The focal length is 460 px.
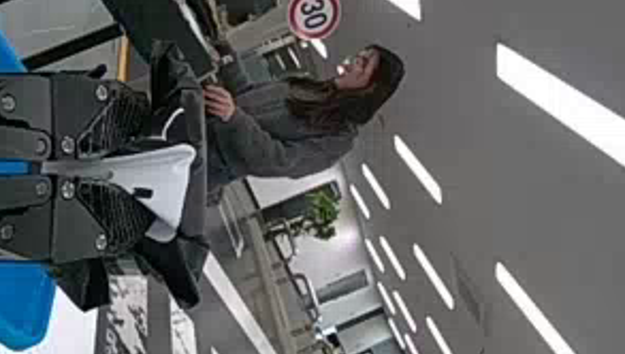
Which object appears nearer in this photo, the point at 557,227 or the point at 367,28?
the point at 557,227

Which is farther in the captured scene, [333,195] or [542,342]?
[333,195]

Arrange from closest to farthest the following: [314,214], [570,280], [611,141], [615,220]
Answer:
[611,141]
[615,220]
[570,280]
[314,214]

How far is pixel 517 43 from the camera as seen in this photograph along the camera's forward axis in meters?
2.877

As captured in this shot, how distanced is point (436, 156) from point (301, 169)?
3.512m

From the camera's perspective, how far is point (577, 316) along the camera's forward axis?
11.238 feet

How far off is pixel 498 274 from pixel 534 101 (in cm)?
206.5

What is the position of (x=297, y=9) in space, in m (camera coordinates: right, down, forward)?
(-0.125, -1.370, 3.738)

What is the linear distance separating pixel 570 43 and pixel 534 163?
3.253ft

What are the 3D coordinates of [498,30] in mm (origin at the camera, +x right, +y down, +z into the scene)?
(1214, -961, 3026)

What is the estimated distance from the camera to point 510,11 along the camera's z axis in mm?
2823

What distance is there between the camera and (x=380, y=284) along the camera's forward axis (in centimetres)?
826.4

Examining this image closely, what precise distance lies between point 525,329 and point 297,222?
14.365 ft

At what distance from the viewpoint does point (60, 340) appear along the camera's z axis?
1.659ft

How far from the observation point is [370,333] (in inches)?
320.38

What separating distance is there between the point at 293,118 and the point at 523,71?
6.531ft

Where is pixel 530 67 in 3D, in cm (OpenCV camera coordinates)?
(131.3, -66.7, 280.0)

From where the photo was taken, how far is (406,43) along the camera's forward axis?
4.454m

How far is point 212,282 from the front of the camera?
14.212 feet

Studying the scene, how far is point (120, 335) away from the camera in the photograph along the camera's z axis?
223.6 centimetres

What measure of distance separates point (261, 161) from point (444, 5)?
273.0 centimetres

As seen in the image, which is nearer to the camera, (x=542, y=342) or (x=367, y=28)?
(x=542, y=342)

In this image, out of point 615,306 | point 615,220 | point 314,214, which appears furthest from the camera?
point 314,214
